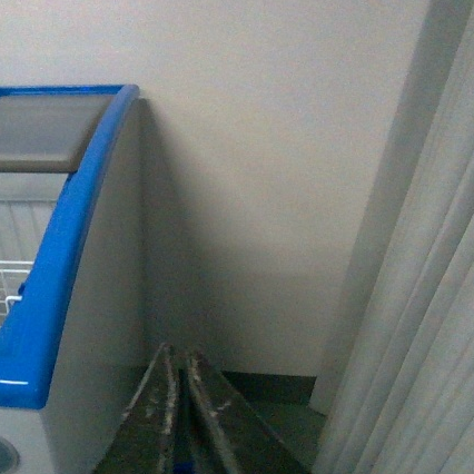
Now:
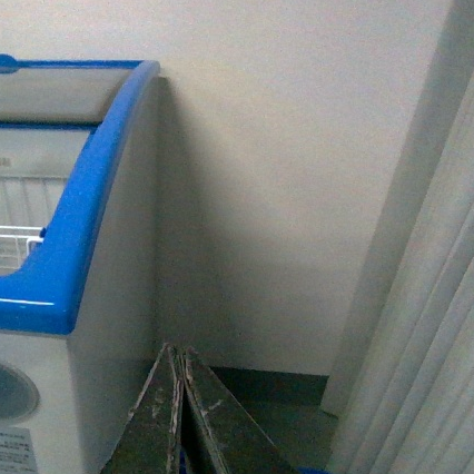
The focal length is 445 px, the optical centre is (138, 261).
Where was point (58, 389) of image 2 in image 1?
[36, 451]
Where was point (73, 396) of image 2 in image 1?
[51, 457]
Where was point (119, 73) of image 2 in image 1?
[98, 103]
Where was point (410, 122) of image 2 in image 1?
[385, 140]
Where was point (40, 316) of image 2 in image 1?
[15, 394]
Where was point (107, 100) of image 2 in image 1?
[84, 140]
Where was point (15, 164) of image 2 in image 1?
[0, 188]
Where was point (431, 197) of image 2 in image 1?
[402, 221]
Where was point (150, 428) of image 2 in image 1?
on the gripper
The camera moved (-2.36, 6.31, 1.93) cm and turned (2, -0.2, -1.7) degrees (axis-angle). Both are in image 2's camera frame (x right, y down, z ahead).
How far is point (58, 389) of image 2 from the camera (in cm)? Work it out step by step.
Match in image 1: (36, 451)
Lens distortion: small
Without the rotation = (36, 451) rotated by (-2, 0.2, 1.7) degrees = (30, 466)
Shift in y = 466 − 389 = 77 px
Pixels from centre = 466 − 261 = 205 px
Depth = (focal length × move down − pixels from centre × move ahead) ÷ shift = (445 × 6.31 − 205 × 1.93) ÷ 77 = (2807.95 − 395.65) ÷ 77 = 2412.3 ÷ 77 = 31.3 cm
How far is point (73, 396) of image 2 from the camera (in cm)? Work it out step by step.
Match in image 1: (51, 457)
Lens distortion: small
Without the rotation = (51, 457) rotated by (-2, 0.2, 1.7) degrees = (45, 473)
Shift in y = 473 − 396 = 77 px
Pixels from centre = 473 − 261 = 212 px
Depth = (focal length × move down − pixels from centre × move ahead) ÷ shift = (445 × 6.31 − 212 × 1.93) ÷ 77 = (2807.95 − 409.16) ÷ 77 = 2398.79 ÷ 77 = 31.2 cm
